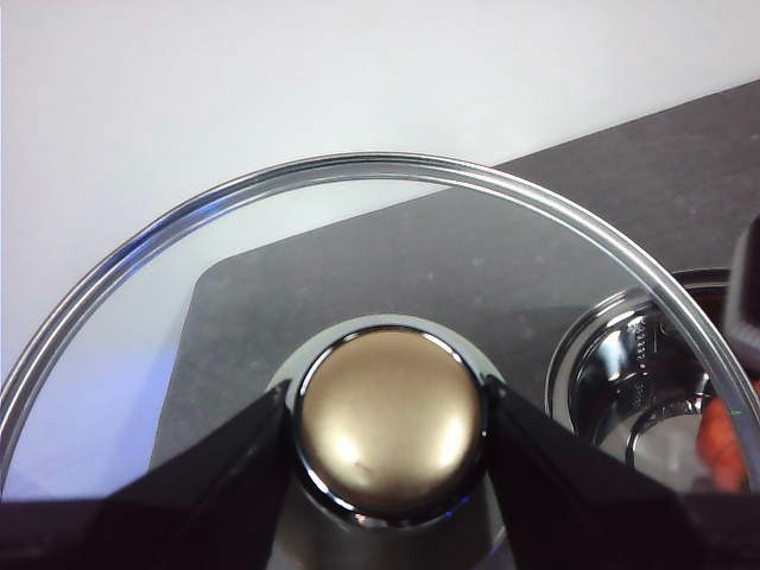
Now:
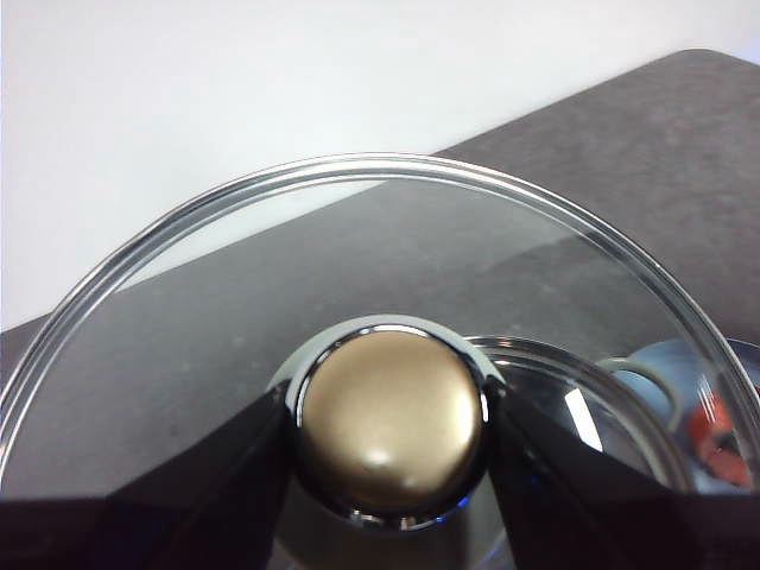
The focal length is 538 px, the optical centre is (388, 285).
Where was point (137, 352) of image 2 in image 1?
[390, 257]
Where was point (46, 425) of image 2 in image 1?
[320, 303]
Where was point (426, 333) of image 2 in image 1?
moved
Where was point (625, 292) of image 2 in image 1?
out of view
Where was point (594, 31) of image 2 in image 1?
out of view
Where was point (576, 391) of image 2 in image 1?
out of view
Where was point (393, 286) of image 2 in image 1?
[638, 226]
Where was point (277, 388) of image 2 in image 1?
on the gripper
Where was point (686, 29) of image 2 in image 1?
out of view
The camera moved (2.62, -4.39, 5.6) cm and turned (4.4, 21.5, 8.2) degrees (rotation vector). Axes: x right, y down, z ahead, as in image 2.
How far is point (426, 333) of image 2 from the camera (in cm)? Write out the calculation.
Match in image 1: it moved, so can't triangulate
Estimated depth ≈ 11.9 cm
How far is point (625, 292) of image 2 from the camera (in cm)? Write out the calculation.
Match in image 1: out of view, so can't triangulate
Estimated depth ≈ 60.6 cm
